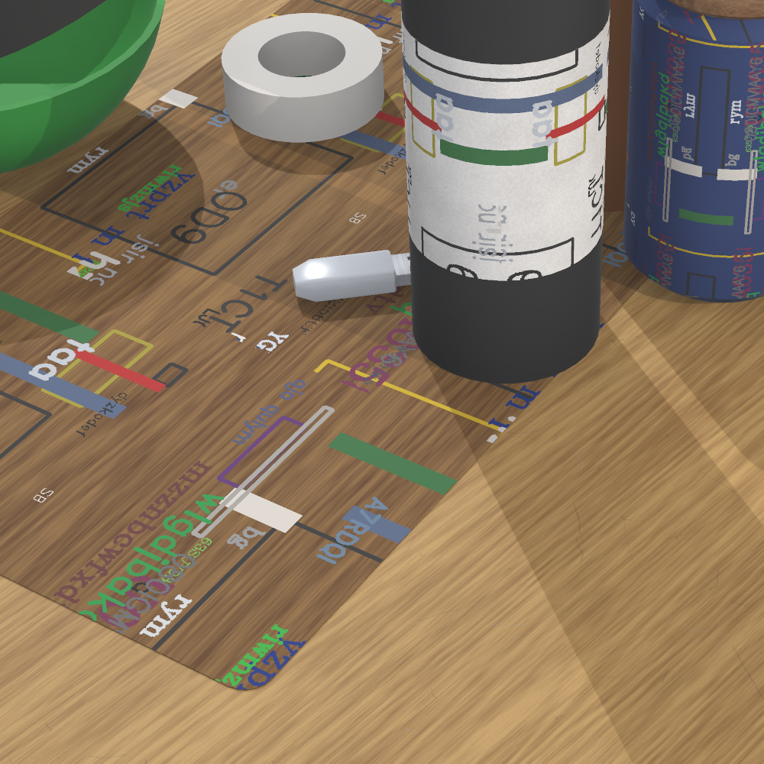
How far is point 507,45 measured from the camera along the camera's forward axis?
0.619 meters

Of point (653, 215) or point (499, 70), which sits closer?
point (499, 70)

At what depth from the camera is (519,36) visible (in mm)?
618

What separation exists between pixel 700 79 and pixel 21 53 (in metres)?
0.294

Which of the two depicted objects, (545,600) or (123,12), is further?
(123,12)

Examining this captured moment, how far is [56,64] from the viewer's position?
2.759ft

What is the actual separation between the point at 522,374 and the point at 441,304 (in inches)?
1.34

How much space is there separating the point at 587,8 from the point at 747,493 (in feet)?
0.487

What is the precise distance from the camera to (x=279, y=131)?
80.4cm

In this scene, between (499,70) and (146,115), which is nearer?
(499,70)

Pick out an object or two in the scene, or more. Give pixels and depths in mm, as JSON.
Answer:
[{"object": "plug", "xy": [351, 275], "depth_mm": 728}]

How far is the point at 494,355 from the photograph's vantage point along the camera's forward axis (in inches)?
27.15

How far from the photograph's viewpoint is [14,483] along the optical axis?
669 millimetres

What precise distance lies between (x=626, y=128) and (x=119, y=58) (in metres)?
0.173

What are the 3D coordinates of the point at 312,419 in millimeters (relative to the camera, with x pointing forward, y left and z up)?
(687, 21, -11)

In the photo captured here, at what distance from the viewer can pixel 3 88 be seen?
83.4 cm

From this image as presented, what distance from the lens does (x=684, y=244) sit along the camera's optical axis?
70.7 centimetres

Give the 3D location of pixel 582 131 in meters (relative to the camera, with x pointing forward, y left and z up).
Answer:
(0.648, -0.058, 0.072)
